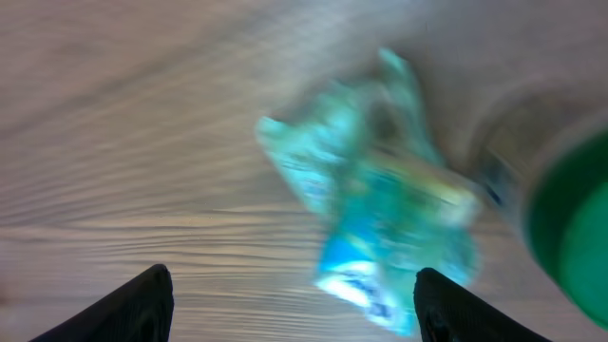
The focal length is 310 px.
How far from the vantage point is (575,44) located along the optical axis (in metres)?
0.133

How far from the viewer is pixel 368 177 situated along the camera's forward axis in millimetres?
148

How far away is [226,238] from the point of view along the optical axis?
205mm

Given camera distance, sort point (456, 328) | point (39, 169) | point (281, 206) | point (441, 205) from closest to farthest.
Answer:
point (456, 328) < point (441, 205) < point (281, 206) < point (39, 169)

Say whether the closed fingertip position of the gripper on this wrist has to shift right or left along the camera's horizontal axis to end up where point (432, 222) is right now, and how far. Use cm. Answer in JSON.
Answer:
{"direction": "right", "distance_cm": 6.2}

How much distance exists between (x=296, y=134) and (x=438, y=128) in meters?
0.072

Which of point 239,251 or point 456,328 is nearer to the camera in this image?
point 456,328

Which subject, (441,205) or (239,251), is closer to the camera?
(441,205)

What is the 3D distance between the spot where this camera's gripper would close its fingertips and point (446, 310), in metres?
0.042

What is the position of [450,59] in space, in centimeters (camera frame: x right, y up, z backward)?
(7.0, 5.2, -14.4)

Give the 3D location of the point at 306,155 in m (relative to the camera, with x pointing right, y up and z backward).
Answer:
(0.003, 0.008, -0.164)

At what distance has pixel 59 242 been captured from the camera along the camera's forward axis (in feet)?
0.772

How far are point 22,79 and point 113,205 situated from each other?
9.4 centimetres

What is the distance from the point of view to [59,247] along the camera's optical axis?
0.778ft

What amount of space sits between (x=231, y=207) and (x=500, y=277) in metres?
0.167

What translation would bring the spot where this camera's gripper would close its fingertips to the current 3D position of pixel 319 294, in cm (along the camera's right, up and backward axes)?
(1.3, -5.0, -11.4)

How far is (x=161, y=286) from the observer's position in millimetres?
81

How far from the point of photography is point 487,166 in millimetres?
156

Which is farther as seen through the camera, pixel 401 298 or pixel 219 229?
pixel 219 229

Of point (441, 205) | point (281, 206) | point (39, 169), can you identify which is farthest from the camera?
point (39, 169)

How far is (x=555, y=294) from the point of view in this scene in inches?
7.00

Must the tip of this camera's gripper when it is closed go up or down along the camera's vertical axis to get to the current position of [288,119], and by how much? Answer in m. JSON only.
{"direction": "up", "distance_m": 0.062}

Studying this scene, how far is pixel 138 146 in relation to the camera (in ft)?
0.628

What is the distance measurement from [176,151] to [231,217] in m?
0.053

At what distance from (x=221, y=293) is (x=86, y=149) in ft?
0.439

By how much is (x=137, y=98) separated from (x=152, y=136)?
23mm

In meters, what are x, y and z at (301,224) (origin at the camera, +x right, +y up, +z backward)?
(0.000, -0.034, -0.191)
